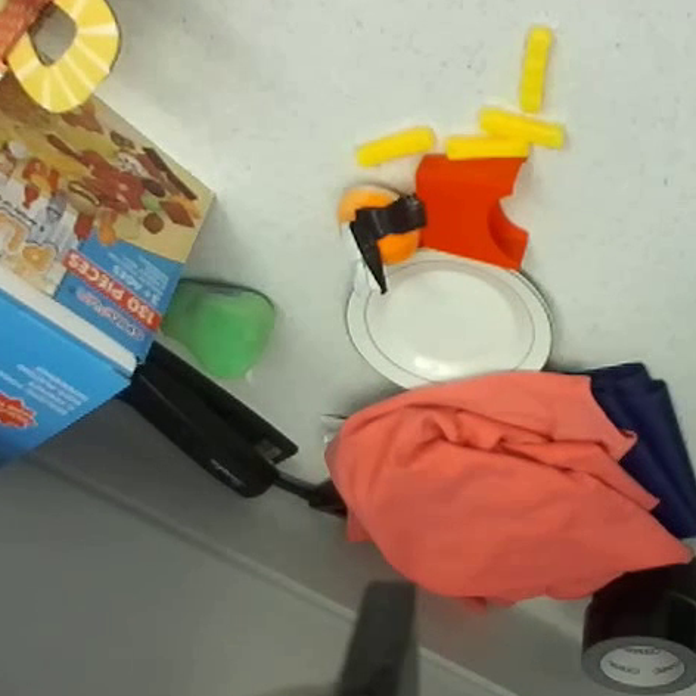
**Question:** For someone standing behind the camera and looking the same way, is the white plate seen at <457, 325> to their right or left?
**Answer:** right

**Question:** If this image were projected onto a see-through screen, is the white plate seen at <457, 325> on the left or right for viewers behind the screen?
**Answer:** left

